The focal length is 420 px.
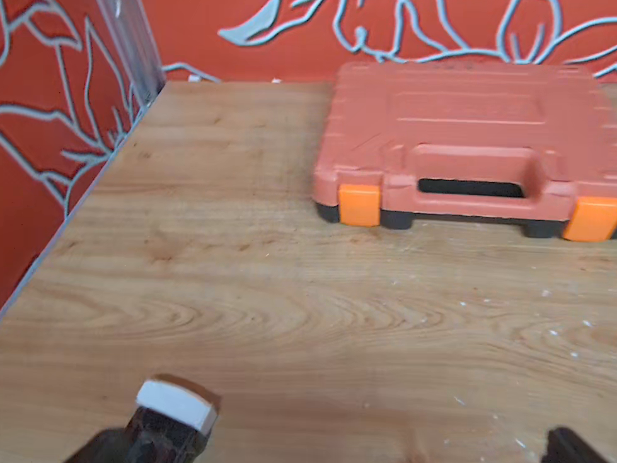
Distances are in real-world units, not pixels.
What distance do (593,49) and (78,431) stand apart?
0.635 meters

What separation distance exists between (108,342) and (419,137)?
290mm

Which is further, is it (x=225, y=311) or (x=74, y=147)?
(x=74, y=147)

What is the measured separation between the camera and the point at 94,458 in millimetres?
94

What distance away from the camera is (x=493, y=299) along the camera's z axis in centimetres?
31.5

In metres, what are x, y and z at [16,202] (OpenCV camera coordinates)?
(-0.280, -0.028, 0.424)

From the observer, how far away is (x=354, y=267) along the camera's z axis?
34.9cm

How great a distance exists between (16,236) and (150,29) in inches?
12.25

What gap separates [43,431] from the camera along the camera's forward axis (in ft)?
0.956

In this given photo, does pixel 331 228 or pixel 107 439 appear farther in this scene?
pixel 331 228

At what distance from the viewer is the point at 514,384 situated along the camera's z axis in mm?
273

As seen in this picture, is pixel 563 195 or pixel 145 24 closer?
pixel 563 195

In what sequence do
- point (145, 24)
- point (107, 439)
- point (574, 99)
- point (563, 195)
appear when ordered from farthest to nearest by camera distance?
1. point (145, 24)
2. point (574, 99)
3. point (563, 195)
4. point (107, 439)

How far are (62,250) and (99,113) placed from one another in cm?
20.7

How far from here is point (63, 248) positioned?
0.402 meters

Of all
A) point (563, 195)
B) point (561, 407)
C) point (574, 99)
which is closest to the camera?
point (561, 407)

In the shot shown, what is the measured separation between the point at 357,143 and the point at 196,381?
0.214 meters

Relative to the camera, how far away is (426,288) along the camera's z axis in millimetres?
328

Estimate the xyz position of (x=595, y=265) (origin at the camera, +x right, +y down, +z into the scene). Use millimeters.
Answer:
(227, 25, 323)

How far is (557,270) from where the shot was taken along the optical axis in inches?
12.77

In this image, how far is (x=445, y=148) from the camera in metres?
0.346

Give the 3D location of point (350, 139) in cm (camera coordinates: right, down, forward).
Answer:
(3.8, -7.6, 36.5)

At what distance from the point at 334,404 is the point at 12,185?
1.183ft
